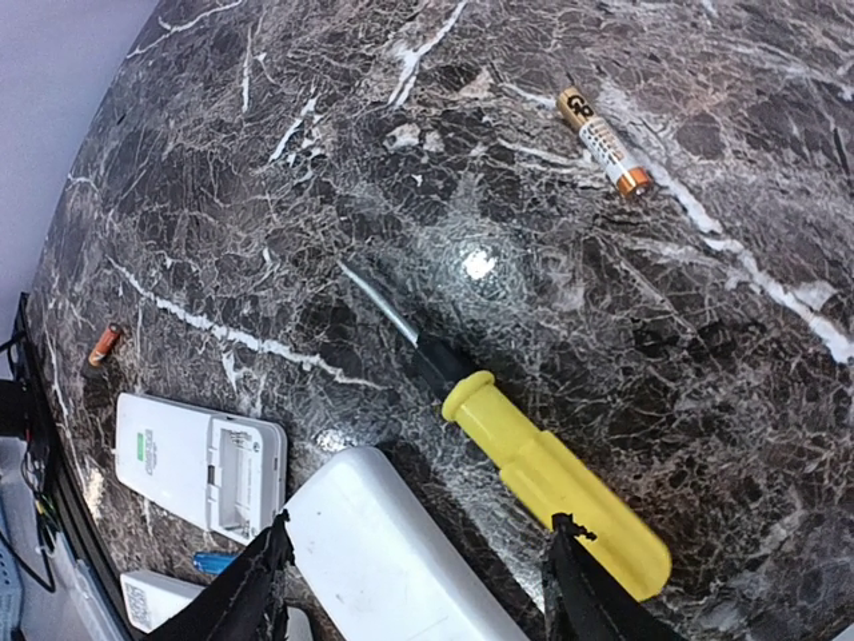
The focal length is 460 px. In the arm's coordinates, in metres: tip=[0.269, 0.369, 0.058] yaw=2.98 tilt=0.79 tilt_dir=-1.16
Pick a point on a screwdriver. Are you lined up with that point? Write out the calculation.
Screwdriver: pixel (547, 477)
Spot straight below the gripper: (489, 511)
Error right in the image ~ 0.022 m
Error up in the image ~ 0.014 m
Image right, in the arm's axes = (cos(yaw), sin(yaw)) = (cos(2.98), sin(2.98)) = (-0.987, 0.161)
Image up, in the arm's axes = (-sin(yaw), cos(yaw)) = (-0.161, -0.987)
Move = error right * image right + error up * image up = 0.022 * (-0.987, 0.161) + 0.014 * (-0.161, -0.987) = (-0.024, -0.010) m
Target = tip + move = (0.269, 0.369) + (-0.024, -0.010) = (0.245, 0.359) m
Length of the move = sqrt((-0.024)**2 + (-0.010)**2) = 0.026 m
Lined up (within 0.02 m)? 0.026 >= 0.02, so no
